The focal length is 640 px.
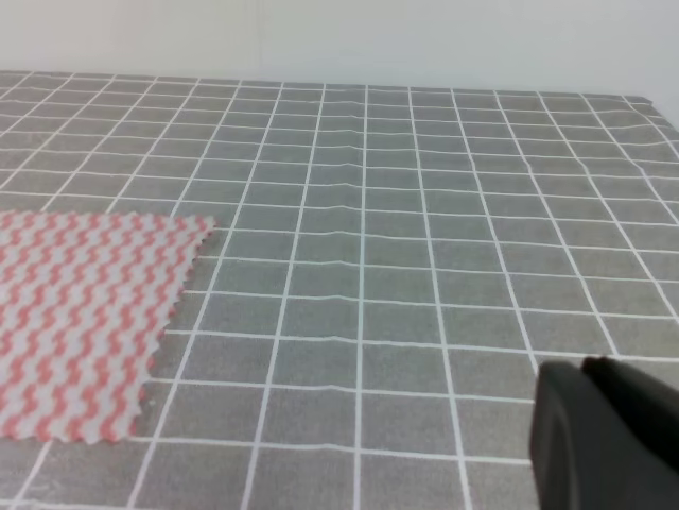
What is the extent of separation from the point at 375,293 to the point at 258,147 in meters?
0.23

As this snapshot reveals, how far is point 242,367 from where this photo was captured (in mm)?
340

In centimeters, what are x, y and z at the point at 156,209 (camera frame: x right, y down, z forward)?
(-12.6, -4.7, 47.5)

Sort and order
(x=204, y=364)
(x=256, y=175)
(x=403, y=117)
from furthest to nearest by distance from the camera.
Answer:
(x=403, y=117) → (x=256, y=175) → (x=204, y=364)

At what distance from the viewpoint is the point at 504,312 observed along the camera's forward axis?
0.39 m

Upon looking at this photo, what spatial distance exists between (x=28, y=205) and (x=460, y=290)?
0.31 m

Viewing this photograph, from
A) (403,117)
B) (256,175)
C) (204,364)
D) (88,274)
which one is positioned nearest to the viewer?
(204,364)

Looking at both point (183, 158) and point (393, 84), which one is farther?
point (393, 84)

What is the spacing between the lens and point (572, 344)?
1.196 feet

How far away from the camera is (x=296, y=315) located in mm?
377

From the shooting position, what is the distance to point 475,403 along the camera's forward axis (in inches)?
12.76

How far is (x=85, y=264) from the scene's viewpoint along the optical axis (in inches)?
16.25

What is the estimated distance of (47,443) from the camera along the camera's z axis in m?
0.29

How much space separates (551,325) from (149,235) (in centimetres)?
26.8

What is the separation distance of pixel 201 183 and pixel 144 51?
275 millimetres

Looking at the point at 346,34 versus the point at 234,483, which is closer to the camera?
the point at 234,483

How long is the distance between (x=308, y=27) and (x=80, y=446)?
52.1cm

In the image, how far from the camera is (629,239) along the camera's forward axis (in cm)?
46.2

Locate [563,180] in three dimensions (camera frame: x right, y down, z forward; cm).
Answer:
(19.6, -7.8, 53.9)

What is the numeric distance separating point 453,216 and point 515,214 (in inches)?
1.88

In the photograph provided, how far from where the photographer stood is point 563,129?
0.63 m

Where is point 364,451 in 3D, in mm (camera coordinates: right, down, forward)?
(17, 81, 296)

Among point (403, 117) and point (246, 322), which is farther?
point (403, 117)
